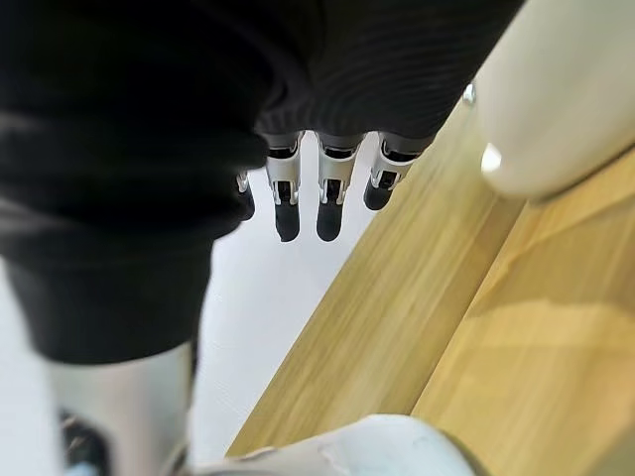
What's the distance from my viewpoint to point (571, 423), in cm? 5.9 centimeters
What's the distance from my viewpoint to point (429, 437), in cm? 8.8 centimeters
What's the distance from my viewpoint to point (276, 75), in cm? 5.3 centimeters
